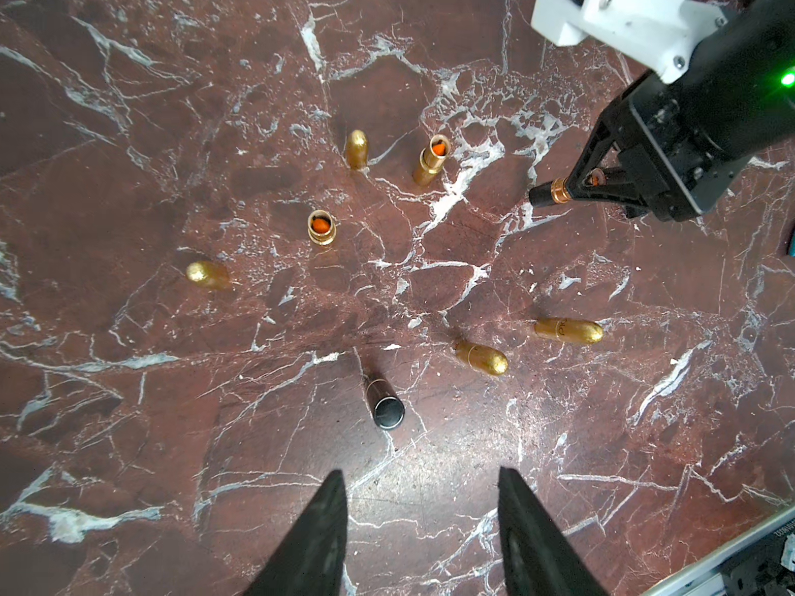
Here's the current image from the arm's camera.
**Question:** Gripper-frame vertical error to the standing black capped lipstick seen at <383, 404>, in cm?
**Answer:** down 6.4

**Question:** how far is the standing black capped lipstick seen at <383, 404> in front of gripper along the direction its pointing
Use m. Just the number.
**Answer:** 0.094

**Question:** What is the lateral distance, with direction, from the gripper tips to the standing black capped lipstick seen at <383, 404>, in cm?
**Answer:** left 2.3

